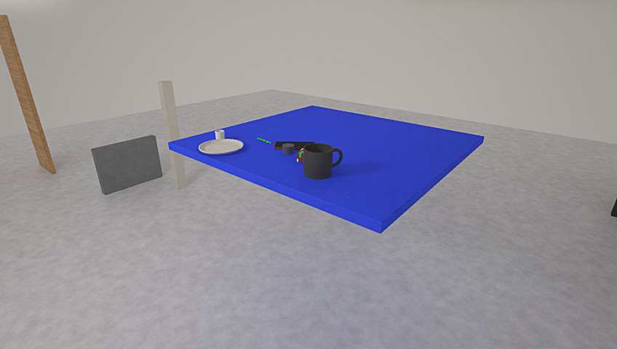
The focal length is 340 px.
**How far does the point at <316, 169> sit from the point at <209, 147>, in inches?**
Around 18.1 in.

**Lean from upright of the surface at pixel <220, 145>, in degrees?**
Around 88°.

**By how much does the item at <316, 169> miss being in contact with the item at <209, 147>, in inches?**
Around 11.0 in.

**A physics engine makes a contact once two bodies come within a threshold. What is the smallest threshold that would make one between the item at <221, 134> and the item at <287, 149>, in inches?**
Around 10.2 in.

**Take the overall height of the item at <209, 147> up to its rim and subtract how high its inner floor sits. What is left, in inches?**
Around 0.4 in.

